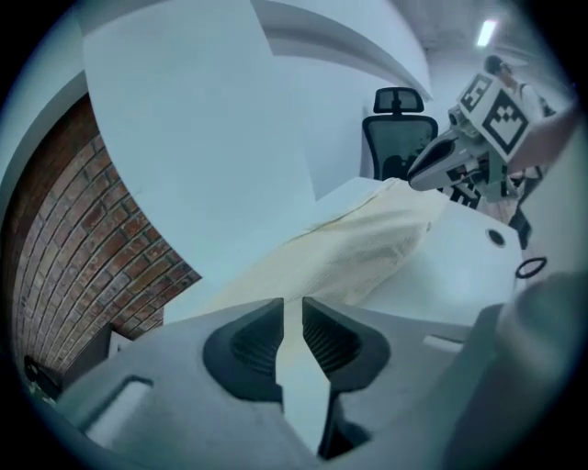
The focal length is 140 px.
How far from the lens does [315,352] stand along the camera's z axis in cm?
8.6

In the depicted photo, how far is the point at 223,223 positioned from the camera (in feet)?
1.050

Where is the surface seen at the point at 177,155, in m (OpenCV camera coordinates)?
(-0.227, -0.151, 0.205)

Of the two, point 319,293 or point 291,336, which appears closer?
point 291,336

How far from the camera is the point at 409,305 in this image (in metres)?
0.159

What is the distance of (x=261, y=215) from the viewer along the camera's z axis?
0.372 m

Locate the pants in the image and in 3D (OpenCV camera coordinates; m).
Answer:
[367,248], at (0.152, 0.034, 0.256)

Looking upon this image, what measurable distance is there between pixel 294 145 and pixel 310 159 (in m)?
0.291

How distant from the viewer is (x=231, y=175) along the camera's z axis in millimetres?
287

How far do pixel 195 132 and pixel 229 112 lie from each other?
3.28 inches

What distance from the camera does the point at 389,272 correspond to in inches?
8.12

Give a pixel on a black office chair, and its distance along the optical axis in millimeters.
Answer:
(396, 128), 647 millimeters

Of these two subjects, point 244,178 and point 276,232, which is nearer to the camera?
point 244,178

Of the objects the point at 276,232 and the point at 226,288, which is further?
the point at 276,232

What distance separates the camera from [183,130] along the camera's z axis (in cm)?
19.0

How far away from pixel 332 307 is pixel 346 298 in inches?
5.63

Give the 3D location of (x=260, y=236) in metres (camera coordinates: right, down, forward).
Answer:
(-0.093, 0.014, 0.395)

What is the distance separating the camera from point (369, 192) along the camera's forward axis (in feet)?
1.338

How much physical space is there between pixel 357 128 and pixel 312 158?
0.455 meters
